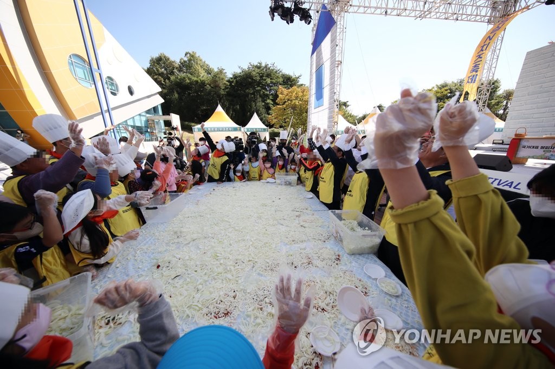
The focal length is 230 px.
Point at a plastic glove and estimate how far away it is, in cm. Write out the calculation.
Position in the image: (402, 130)
Endpoints: (380, 168), (425, 92)
Size in the image = sqrt((425 - 380)**2 + (168 - 92)**2) = 88 px
Real size ~ 18.7 cm
Distance from the camera = focal length * real size / size in the image = 230 * 18.7 / 88 = 48.9 cm
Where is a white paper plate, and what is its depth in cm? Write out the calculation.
Position in the image: (351, 302)
Endpoints: (344, 285), (359, 320)
Size in the image = sqrt((359 - 344)**2 + (320 - 285)**2) = 38 px
Real size ~ 15.8 cm
Distance from the camera = focal length * real size / size in the image = 230 * 15.8 / 38 = 95.6 cm
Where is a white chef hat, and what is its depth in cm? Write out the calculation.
Position in the image: (76, 209)
Endpoints: (64, 234), (90, 189)
Size in the image = sqrt((90 - 64)**2 + (234 - 189)**2) = 52 px
Real size ~ 24.0 cm
Distance from the camera = focal length * real size / size in the image = 230 * 24.0 / 52 = 106.2 cm
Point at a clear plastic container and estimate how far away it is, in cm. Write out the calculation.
Position in the image: (76, 301)
Endpoints: (62, 281), (89, 360)
Size in the image = sqrt((89 - 62)**2 + (360 - 281)**2) = 83 px
Real size ~ 32.3 cm
Distance from the camera = focal length * real size / size in the image = 230 * 32.3 / 83 = 89.5 cm
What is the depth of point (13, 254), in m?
0.995
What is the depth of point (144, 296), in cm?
68.1
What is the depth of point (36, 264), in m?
1.050
